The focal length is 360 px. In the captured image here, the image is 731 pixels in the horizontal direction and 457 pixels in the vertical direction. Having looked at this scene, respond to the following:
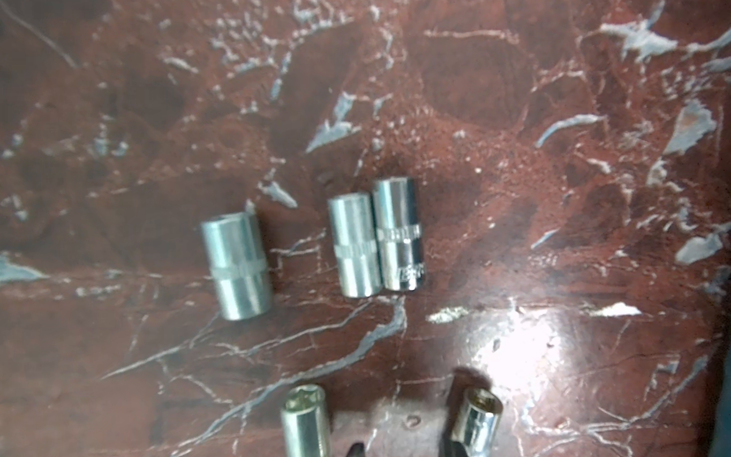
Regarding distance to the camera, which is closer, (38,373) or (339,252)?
(339,252)

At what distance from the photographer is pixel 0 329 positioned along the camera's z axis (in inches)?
4.34

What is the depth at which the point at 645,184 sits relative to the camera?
0.090 meters

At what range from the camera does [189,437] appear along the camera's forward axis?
113 millimetres

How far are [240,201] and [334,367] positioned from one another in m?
0.051

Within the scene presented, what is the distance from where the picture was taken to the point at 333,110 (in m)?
0.094

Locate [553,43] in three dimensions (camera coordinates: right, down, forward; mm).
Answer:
(47, -42, 87)

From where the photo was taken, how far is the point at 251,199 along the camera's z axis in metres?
0.099

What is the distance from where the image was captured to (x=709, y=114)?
8.6 centimetres

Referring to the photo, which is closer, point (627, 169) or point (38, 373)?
point (627, 169)

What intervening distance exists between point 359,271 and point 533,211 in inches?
1.94

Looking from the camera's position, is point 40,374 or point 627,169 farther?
point 40,374

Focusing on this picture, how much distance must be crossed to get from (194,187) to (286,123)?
29 millimetres

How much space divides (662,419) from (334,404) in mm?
104

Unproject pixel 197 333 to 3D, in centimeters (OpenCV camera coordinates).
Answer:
(-4.7, 2.8, 10.7)

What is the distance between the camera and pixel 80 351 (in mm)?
110

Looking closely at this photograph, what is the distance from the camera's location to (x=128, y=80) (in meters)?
0.096

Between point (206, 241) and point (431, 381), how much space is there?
0.071 metres

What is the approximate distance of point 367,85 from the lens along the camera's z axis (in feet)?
0.302

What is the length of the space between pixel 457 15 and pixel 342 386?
9.8 centimetres

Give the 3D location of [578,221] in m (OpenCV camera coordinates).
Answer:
(0.059, -0.002, 0.093)
